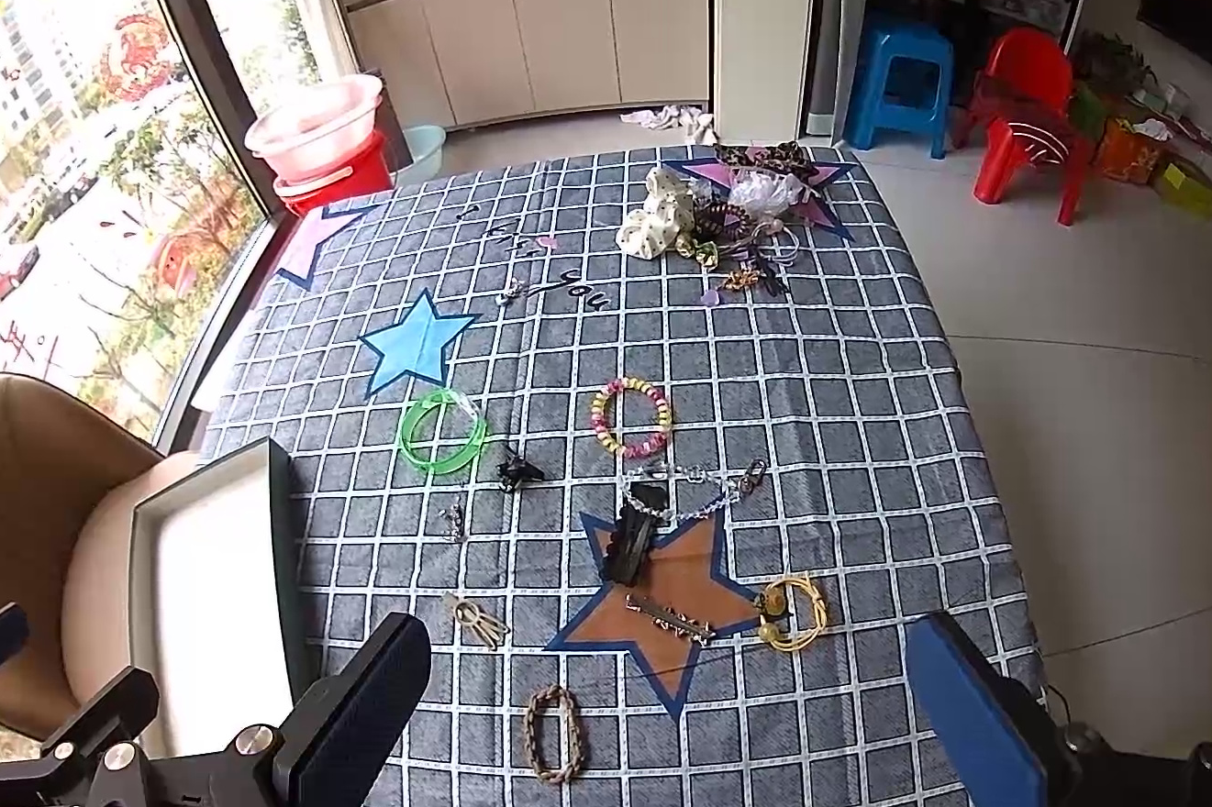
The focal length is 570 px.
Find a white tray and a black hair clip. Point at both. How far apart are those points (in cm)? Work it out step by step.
White tray: at (214, 591), depth: about 37.9 cm
Black hair clip: at (632, 542), depth: about 40.0 cm
Difference across the image: about 39.1 cm
Depth difference = 40.0 - 37.9 = 2.1 cm
Straight-line distance = sqrt(difference across the image^2 + depth difference^2) = sqrt(39.1^2 + 2.1^2) = 39.2 cm
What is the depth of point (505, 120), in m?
1.651
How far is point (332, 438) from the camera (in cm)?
45.6
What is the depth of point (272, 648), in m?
0.359
